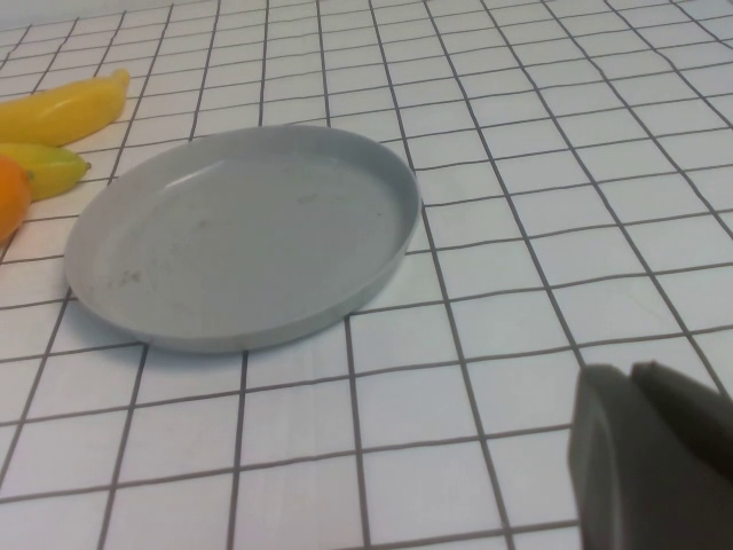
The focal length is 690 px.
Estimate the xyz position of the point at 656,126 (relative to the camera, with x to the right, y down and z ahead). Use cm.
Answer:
(18.3, -10.2, 43.8)

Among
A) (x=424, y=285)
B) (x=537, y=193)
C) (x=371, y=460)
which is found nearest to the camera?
(x=371, y=460)

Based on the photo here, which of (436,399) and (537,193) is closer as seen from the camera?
(436,399)

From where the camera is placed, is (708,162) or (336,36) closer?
(708,162)

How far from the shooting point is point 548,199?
0.39 m

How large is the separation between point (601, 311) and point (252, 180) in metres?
0.23

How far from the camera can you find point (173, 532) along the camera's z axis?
25.8cm

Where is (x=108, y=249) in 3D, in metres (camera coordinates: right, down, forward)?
(-0.143, -0.023, 0.392)

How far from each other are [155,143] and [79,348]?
0.657 ft

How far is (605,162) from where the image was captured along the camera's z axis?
413 mm

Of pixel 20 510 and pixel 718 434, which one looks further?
pixel 20 510

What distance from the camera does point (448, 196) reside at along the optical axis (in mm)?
404

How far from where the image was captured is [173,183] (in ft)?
1.42

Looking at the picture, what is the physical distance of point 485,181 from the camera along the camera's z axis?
41.2 centimetres

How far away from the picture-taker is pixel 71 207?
438 millimetres

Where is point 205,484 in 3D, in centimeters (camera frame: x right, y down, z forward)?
(-6.2, 7.6, 27.2)

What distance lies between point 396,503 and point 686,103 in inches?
13.53

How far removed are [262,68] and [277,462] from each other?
0.39 m

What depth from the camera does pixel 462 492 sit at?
25.7cm

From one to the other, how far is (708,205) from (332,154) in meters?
0.22

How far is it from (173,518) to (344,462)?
67mm

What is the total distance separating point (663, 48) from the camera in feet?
1.70

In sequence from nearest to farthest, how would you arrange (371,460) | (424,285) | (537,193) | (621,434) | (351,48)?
(621,434), (371,460), (424,285), (537,193), (351,48)
